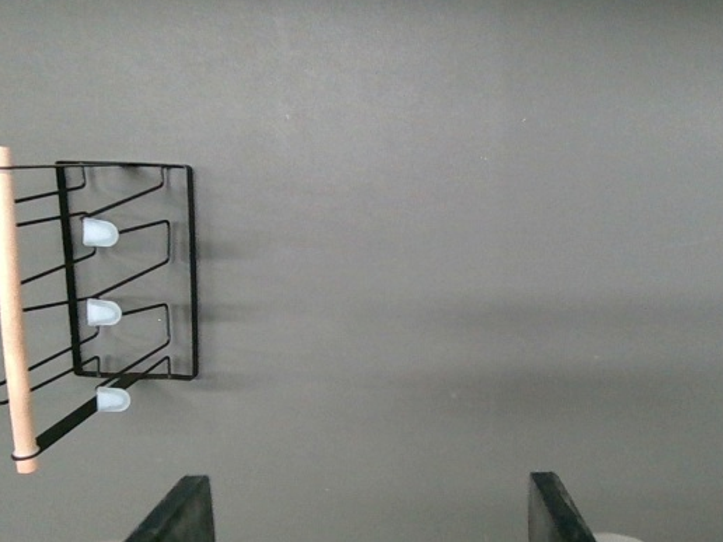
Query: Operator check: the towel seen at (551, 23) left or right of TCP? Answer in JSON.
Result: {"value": null}
Query: In which direction and by how much should the end effector translate sideways to align with the wooden rod seen at (11, 313) in cm? Answer in JSON. Use signs: + is right.
Result: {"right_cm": -28.2}
